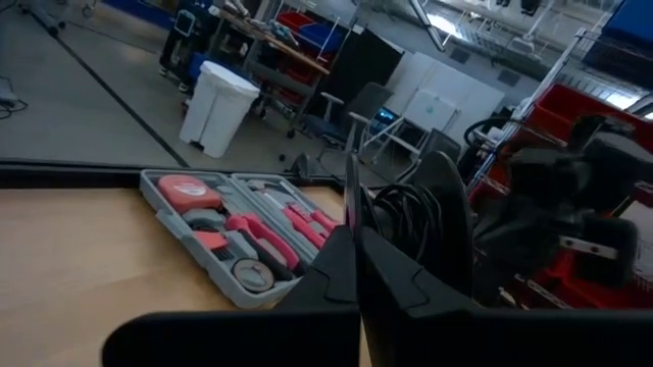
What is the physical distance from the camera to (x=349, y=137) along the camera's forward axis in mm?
3149

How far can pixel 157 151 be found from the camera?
7.348 feet

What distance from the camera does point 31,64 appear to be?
7.937ft

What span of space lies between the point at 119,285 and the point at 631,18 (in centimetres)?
208.1

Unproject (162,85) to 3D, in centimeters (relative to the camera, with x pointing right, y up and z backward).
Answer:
(-183.2, 111.9, -362.4)

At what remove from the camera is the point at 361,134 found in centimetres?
315.7

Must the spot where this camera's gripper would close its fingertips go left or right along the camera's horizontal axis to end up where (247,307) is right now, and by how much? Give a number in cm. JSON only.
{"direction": "left", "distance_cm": 8.0}

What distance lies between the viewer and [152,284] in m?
0.268

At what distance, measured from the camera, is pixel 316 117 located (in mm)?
3375

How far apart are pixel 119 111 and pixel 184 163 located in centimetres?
74.3

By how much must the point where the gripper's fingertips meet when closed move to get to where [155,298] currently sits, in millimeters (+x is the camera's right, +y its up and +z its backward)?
(-146, -69, -148)

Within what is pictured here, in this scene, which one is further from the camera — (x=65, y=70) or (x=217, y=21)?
(x=217, y=21)

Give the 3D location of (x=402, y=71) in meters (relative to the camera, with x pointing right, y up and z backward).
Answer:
(1.092, 1.694, -4.871)

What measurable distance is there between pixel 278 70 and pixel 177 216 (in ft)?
12.106

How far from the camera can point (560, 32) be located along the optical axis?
374.7 cm

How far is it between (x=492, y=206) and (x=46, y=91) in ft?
9.372

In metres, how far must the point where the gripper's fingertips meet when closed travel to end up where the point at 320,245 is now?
0.328

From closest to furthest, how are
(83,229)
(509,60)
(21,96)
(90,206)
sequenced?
(83,229) < (90,206) < (21,96) < (509,60)

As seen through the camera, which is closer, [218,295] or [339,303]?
[339,303]

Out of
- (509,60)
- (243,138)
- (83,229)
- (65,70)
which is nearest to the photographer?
(83,229)

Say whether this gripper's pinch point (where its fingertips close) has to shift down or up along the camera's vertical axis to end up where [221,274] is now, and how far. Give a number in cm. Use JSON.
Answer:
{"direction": "down", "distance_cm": 5.9}

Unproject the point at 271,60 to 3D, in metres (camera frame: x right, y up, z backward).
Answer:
(-0.654, 1.452, -3.802)

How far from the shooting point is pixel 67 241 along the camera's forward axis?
0.262m

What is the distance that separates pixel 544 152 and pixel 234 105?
2389 mm

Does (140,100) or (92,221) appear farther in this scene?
(140,100)

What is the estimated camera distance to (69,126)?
1961 millimetres

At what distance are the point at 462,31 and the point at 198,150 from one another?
396.5cm
